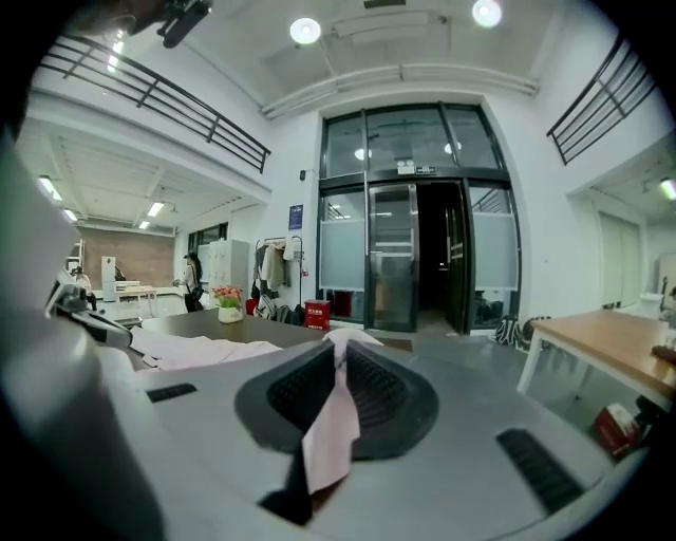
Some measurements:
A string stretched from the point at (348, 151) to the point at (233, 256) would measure 311 cm.
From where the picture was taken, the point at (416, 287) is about 231 cm away.
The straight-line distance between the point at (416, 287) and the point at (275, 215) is 286 cm.
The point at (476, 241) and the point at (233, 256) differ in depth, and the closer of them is the point at (476, 241).
